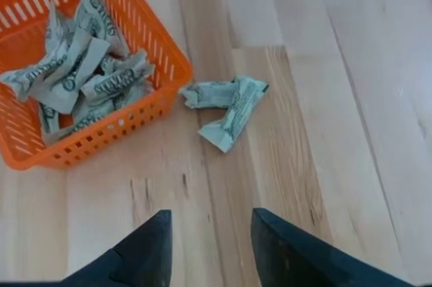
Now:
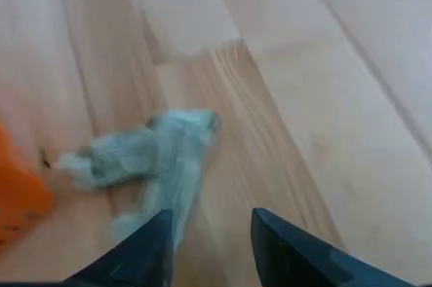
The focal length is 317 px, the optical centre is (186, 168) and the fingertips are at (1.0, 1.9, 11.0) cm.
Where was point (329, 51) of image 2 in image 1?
[331, 66]
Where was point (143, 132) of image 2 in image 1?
[227, 84]
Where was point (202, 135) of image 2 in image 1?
[258, 93]
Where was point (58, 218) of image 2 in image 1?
[168, 119]
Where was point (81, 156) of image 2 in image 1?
[190, 89]
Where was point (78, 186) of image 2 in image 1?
[187, 105]
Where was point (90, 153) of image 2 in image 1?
[196, 89]
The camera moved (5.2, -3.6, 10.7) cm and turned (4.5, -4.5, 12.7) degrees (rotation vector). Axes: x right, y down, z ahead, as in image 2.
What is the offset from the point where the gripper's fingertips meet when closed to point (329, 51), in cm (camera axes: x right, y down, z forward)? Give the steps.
Same point in image 1: (331, 66)
Lens distortion: small
Without the rotation = (331, 66) rotated by (-4.5, 4.5, -12.7) degrees = (334, 57)
Disparity in y = 57 - 51 = 6 px, too small to triangulate
Depth ≈ 14.1 cm
Right of the camera = (x - centre x) × depth / focal length = (329 - 186) × 14.1 / 317 = 6.4 cm
Down from the camera = (y - centre y) × depth / focal length = (51 - 168) × 14.1 / 317 = -5.2 cm
From the fingertips = (right, down, depth) - fingertips = (6.4, -5.2, 14.1) - (1.0, 1.9, 11.0) = (5.4, -7.1, 3.1) cm
Between the fingers? no
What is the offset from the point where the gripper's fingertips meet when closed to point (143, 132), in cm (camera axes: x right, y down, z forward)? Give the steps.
Same point in image 1: (227, 84)
Lens distortion: small
Without the rotation = (227, 84) rotated by (-4.5, 4.5, -12.7) degrees = (235, 100)
Disparity in x = 235 - 143 = 92 px
Pixels from centre = 235 - 186 = 49 px
Depth = (focal length × move right - pixels from centre × move ahead) / disparity = (317 × 5.2 - 49 × 10.7) / 92 = (1648.4 - 524.3) / 92 = 1124.1 / 92 = 12.2 cm
Right of the camera = (x - centre x) × depth / focal length = (143 - 186) × 12.2 / 317 = -1.7 cm
Down from the camera = (y - centre y) × depth / focal length = (132 - 168) × 12.2 / 317 = -1.4 cm
From the fingertips = (right, down, depth) - fingertips = (-1.7, -1.4, 12.2) - (1.0, 1.9, 11.0) = (-2.7, -3.3, 1.2) cm
Between the fingers? no
